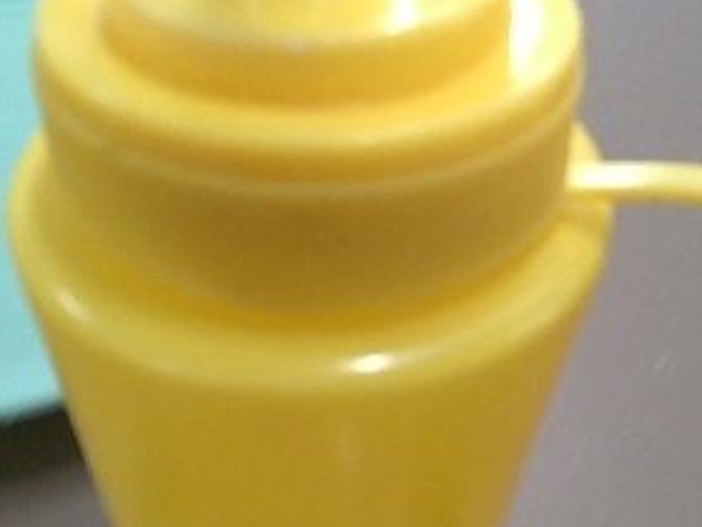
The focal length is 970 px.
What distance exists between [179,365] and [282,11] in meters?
0.027

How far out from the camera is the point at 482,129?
0.070 metres

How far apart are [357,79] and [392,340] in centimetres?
2.0

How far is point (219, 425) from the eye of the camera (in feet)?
0.247

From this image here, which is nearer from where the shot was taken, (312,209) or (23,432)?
(312,209)

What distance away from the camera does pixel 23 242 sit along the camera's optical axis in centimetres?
8.1

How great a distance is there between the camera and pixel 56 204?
0.079 metres

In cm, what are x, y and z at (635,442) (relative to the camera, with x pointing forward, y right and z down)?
(25.8, 7.7, 4.9)

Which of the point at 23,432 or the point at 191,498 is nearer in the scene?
the point at 191,498

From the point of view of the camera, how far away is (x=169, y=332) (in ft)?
0.245

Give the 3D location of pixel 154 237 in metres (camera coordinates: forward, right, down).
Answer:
(0.073, -0.015, -0.002)

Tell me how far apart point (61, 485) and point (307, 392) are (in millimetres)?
199

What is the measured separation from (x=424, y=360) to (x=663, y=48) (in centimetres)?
31.0

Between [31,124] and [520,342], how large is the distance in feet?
0.905

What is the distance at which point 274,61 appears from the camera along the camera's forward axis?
68 mm

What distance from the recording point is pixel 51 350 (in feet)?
0.271

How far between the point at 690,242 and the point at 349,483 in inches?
9.66

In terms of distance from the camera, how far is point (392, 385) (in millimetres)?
74

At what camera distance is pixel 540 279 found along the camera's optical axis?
0.079 meters

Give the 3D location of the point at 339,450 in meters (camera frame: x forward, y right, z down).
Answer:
(0.076, -0.001, 0.015)
